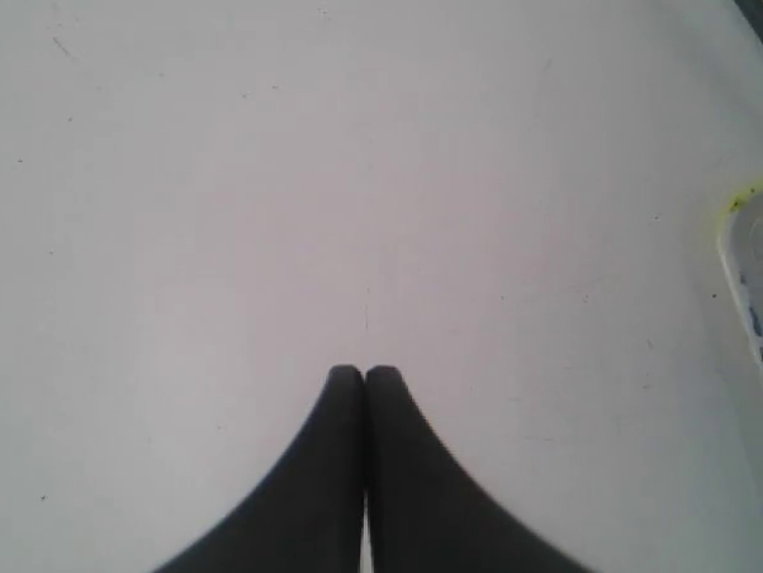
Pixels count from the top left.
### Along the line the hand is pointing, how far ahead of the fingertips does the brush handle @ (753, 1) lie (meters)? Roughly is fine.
roughly 0.21 m

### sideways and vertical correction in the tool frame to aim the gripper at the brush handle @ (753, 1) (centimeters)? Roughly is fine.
18 cm to the right, 8 cm up

